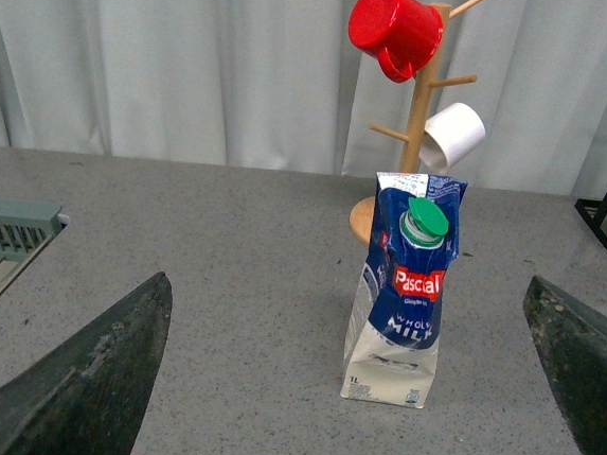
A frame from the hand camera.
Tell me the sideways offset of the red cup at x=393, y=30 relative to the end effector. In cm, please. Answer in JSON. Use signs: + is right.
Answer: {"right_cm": 7}
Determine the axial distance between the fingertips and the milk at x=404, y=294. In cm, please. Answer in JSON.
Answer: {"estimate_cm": 14}
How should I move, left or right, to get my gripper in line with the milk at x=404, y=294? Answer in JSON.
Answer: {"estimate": "right"}
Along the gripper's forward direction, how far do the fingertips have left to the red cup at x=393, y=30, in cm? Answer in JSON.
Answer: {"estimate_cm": 35}
